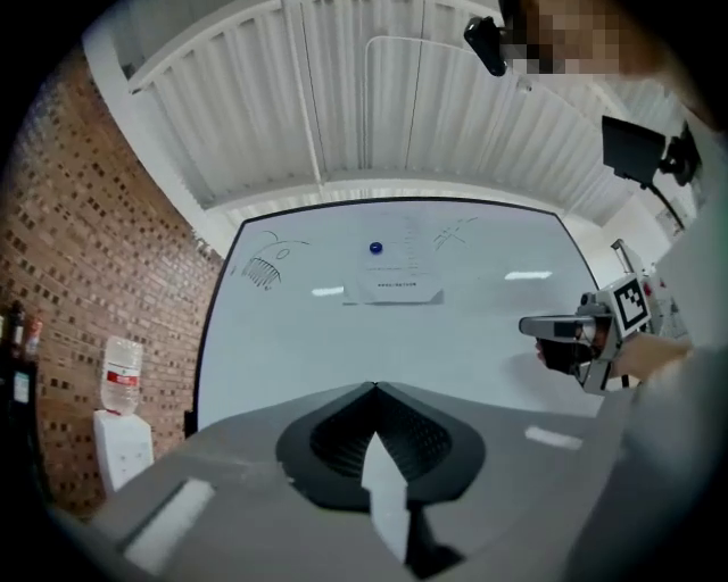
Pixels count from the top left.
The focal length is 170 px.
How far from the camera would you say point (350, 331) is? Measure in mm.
Approximately 312 millimeters.
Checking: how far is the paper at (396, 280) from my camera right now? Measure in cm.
Roughly 34.8 centimeters from the viewpoint.
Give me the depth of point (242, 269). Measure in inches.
Estimated at 15.2 inches.
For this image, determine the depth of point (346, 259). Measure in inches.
Its depth is about 14.8 inches.
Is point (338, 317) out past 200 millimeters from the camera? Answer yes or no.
yes
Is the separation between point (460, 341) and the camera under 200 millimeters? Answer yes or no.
no
